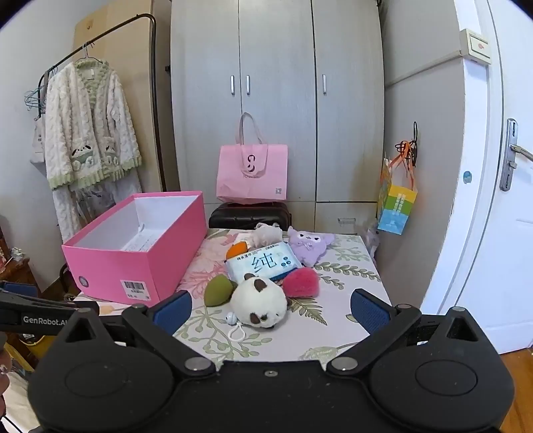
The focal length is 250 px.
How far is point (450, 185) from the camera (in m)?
0.563
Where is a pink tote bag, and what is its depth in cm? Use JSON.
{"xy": [252, 172], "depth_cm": 106.7}
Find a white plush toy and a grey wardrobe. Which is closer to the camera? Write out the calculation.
White plush toy: pixel (260, 304), depth ≈ 31.3 cm
Grey wardrobe: pixel (302, 65), depth ≈ 94.1 cm
Comparison: 31.3 < 94.1
Closer: white plush toy
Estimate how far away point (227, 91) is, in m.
1.009
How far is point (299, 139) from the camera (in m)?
1.105
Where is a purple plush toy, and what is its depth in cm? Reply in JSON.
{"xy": [308, 247], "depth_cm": 47.9}
